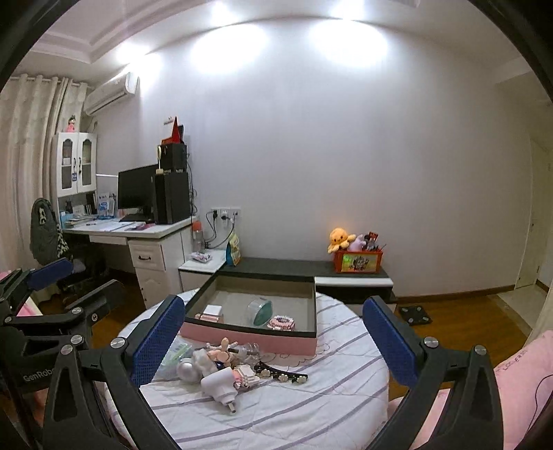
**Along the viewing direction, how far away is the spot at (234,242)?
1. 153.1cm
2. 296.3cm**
1. 153.1cm

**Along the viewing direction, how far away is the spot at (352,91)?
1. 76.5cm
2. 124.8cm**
2. 124.8cm

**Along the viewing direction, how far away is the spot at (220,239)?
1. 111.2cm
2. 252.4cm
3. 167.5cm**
3. 167.5cm

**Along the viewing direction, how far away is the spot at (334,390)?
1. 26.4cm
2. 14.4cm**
1. 26.4cm

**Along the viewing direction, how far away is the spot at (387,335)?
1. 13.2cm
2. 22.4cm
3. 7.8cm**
3. 7.8cm

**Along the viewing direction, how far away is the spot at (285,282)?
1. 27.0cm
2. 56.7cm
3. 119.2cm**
2. 56.7cm

